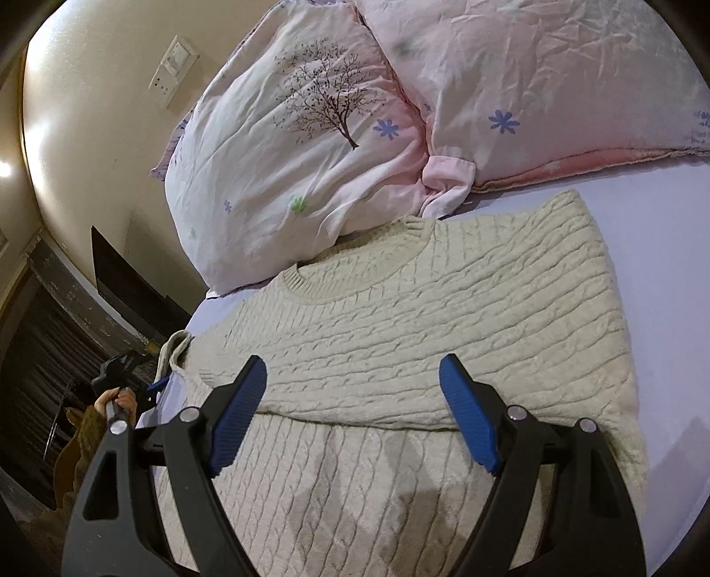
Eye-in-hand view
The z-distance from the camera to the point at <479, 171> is 22.8 centimetres.
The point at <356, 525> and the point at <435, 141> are 32.5 centimetres apart.
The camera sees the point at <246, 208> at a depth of 33.6 centimetres.
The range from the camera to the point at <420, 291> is 21.8 centimetres.
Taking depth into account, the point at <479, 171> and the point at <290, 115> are 20.9 centimetres apart.
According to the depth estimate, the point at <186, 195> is 38.5 centimetres from the camera.
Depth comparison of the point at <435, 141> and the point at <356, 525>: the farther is the point at <435, 141>.
